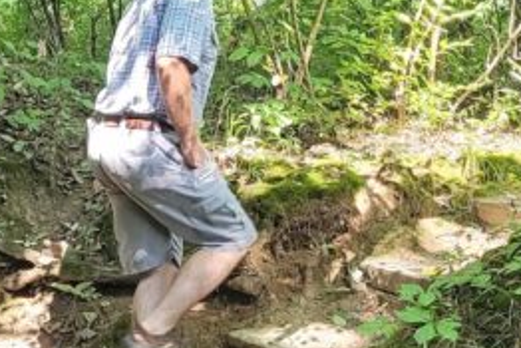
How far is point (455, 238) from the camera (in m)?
5.57
